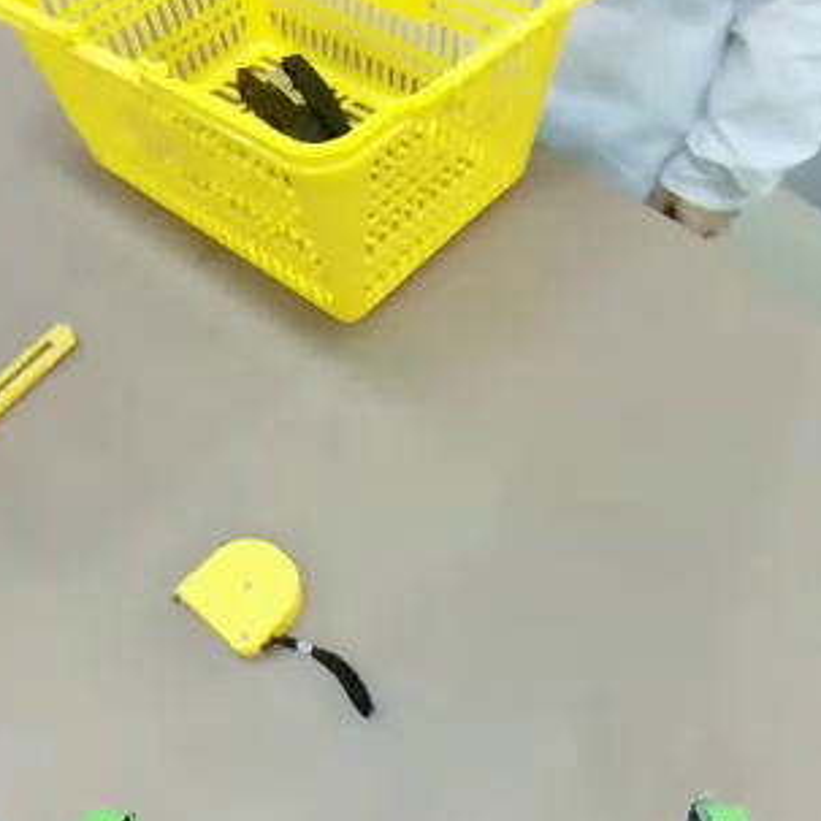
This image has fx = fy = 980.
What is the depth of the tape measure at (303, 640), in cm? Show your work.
Physical span ~ 12.4 cm
Edge pixels: (209, 555), (373, 704)
Span in the image = sqrt((373 - 209)**2 + (704 - 555)**2) = 222 px
Distance = focal length * physical span / span in the image = 980 * 12.4 / 222 = 54.7 cm
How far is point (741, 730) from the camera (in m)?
0.51
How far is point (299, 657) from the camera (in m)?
0.54
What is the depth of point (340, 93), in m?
0.73
